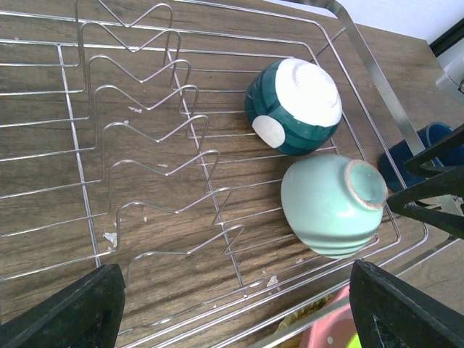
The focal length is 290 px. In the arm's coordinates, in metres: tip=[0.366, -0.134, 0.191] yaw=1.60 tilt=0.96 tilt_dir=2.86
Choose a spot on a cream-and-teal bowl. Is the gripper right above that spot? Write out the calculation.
Cream-and-teal bowl: at (292, 99)
Where the gripper would land: (154, 303)
Offset right in the image: about 0.105 m
Offset up in the image: about 0.190 m
Image right, in the arm's axes = (cos(yaw), sin(yaw)) = (cos(1.60), sin(1.60)) = (-0.029, 1.000)
Image up, in the arm's axes = (-sin(yaw), cos(yaw)) = (-1.000, -0.029)
Move = offset right * image right + offset up * image up = 0.105 * (-0.029, 1.000) + 0.190 * (-1.000, -0.029) = (-0.193, 0.099) m
Goal = tip + move = (0.366, -0.134) + (-0.193, 0.099) = (0.173, -0.035) m
Distance to move = sqrt((-0.193)^2 + 0.099^2) = 0.217 m
Lined up (within 0.02 m)? 0.217 >= 0.02, so no
